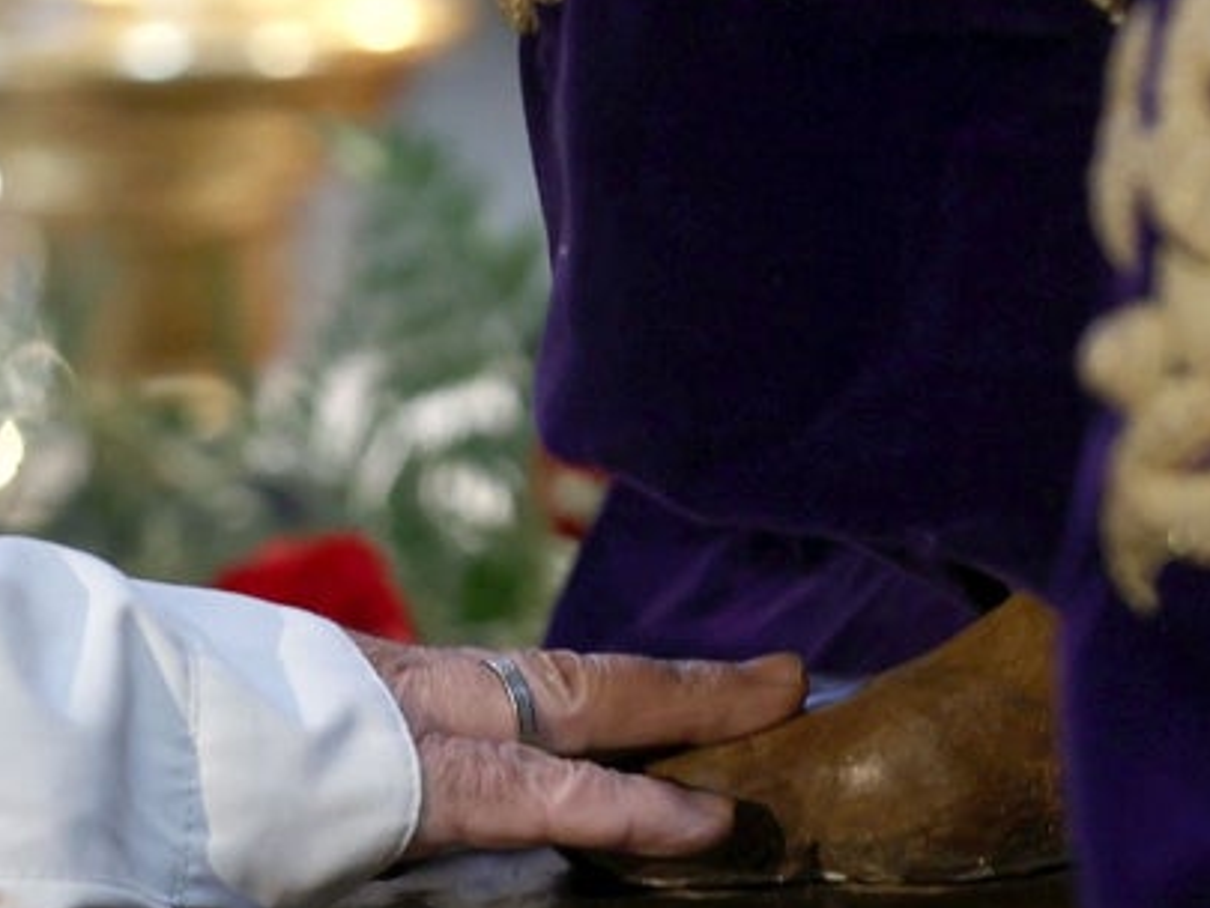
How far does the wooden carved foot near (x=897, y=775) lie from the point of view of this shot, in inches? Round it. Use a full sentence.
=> Measured from the camera, the wooden carved foot near (x=897, y=775) is 60 inches away.
